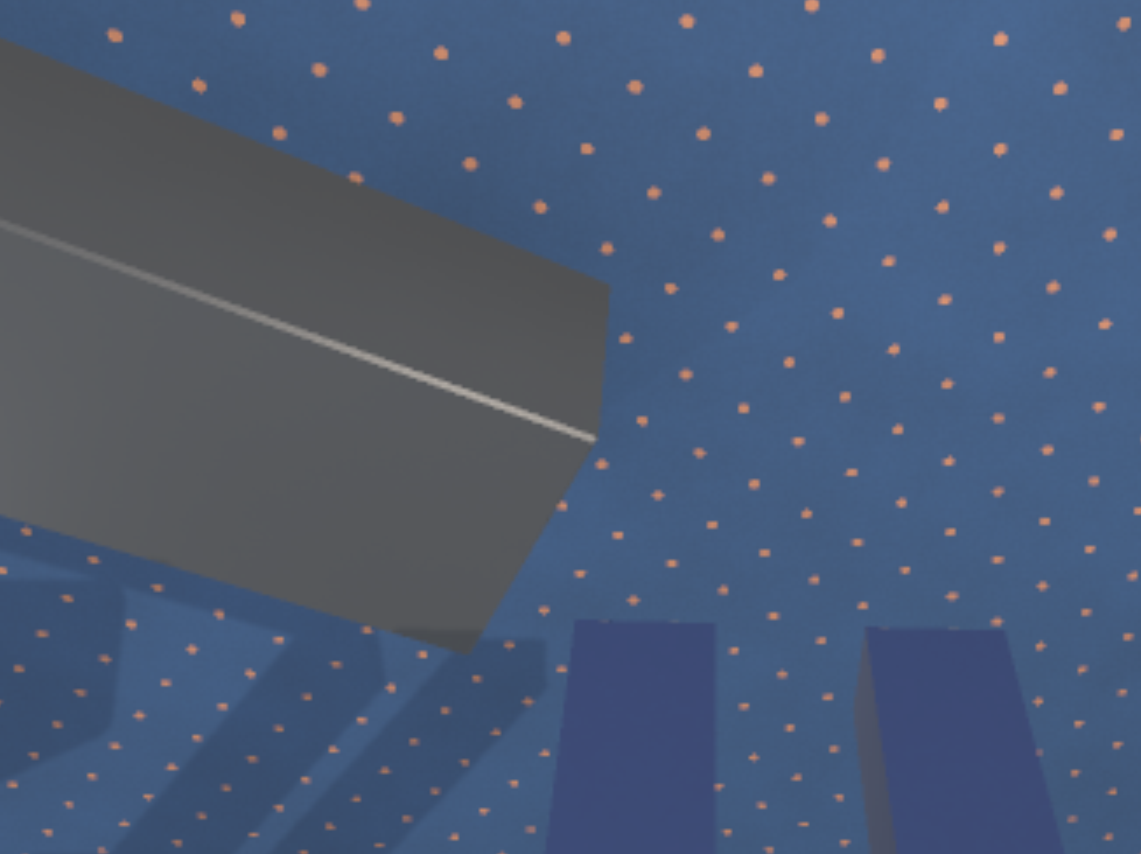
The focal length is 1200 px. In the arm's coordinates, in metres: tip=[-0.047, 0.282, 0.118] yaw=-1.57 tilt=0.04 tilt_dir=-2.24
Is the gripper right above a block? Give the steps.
Block: at (138, 320)
Going straight down, the gripper lands at: (748, 279)
Gap right in the image ≈ -0.068 m
Gap up in the image ≈ 0.015 m, ignoring height (the point only appears below the landing spot because of the viewpoint)
Image right, in the arm's axes = (cos(yaw), sin(yaw)) = (cos(-1.57), sin(-1.57)) = (0.001, -1.000)
Image up, in the arm's axes = (-sin(yaw), cos(yaw)) = (1.000, 0.001)
Move = gap right × image right + gap up × image up = -0.068 × (0.001, -1.000) + 0.015 × (1.000, 0.001) = (0.015, 0.068) m
Target = tip + move = (-0.047, 0.282) + (0.015, 0.068) = (-0.032, 0.350) m
Length of the move = √(0.015² + 0.068²) = 0.070 m
Lined up (within 0.02 m)? 0.070 ≥ 0.02, so no
